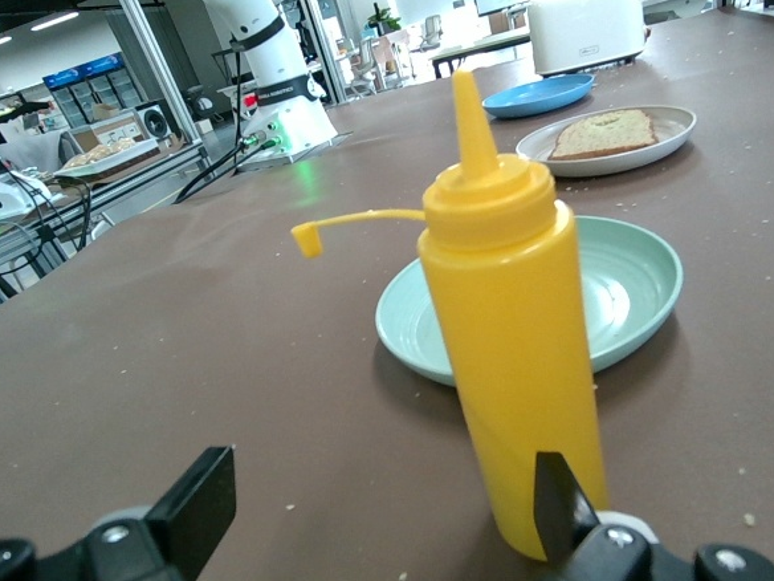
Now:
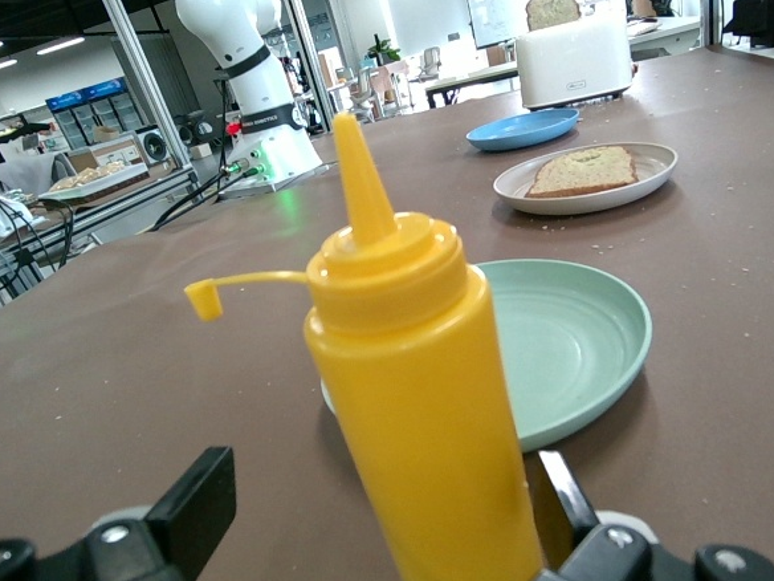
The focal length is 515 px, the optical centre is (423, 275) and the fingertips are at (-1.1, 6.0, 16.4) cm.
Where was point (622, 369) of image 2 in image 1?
[655, 309]
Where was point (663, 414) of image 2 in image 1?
[693, 346]
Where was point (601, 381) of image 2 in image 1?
[635, 320]
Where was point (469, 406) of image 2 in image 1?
[556, 315]
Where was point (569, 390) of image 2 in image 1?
[604, 329]
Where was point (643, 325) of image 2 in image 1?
[674, 271]
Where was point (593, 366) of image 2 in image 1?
[626, 308]
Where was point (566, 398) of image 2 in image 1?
[602, 336]
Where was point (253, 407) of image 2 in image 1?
[308, 357]
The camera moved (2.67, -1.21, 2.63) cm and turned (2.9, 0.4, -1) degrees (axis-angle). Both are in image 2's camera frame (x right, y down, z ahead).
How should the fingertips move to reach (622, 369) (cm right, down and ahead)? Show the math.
Same point in image 1: (655, 309)
Lens distortion: small
Corrected for the turn = (655, 309) rotated by (-2.9, -0.4, 1) degrees = (651, 339)
Disparity in y = 339 - 369 = -30 px
Pixels from centre = 339 - 275 = 64 px
Depth = (focal length * move down - pixels from centre * move ahead) / disparity = (515 * (-1.21) - 64 * 2.63) / (-30) = (-623.15 - 168.32) / (-30) = -791.47 / (-30) = 26.4 cm
Right of the camera = (x - centre x) * depth / focal length = (622 - 423) * 26.4 / 515 = 10.2 cm
Down from the camera = (y - centre y) * depth / focal length = (369 - 275) * 26.4 / 515 = 4.8 cm
From the fingertips = (right, down, depth) - fingertips = (10.2, 4.8, 26.4) - (-1.1, 6.0, 16.4) = (11.3, -1.2, 10.0) cm
Between the fingers? no
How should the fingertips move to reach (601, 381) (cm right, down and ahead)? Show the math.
Same point in image 1: (635, 320)
Lens distortion: small
Corrected for the turn = (635, 320) rotated by (-2.9, -0.4, 1) degrees = (631, 350)
Disparity in y = 350 - 381 = -31 px
Pixels from centre = 350 - 275 = 75 px
Depth = (focal length * move down - pixels from centre * move ahead) / disparity = (515 * (-1.21) - 75 * 2.63) / (-31) = (-623.15 - 197.25) / (-31) = -820.4 / (-31) = 26.5 cm
Right of the camera = (x - centre x) * depth / focal length = (601 - 423) * 26.5 / 515 = 9.2 cm
Down from the camera = (y - centre y) * depth / focal length = (381 - 275) * 26.5 / 515 = 5.5 cm
From the fingertips = (right, down, depth) - fingertips = (9.2, 5.5, 26.5) - (-1.1, 6.0, 16.4) = (10.3, -0.5, 10.1) cm
Between the fingers? no
